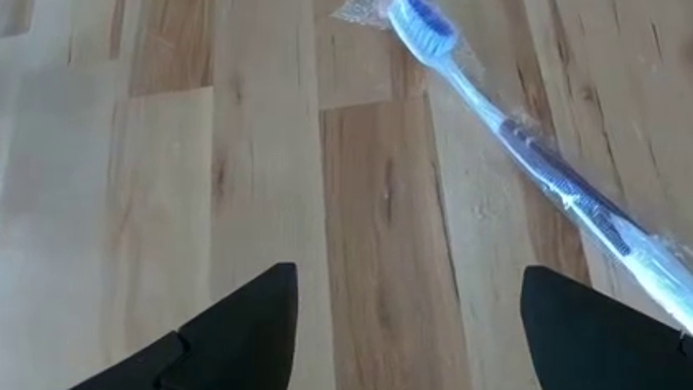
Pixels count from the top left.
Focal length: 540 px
| the slim toothbrush @ (425, 28) depth along approach from the gripper tips | 10.9 cm |
| fingertip-to-slim toothbrush @ (425, 28) lateral offset | 1.3 cm to the right |
| TCP vertical move in camera frame for the slim toothbrush @ (425, 28) | up |
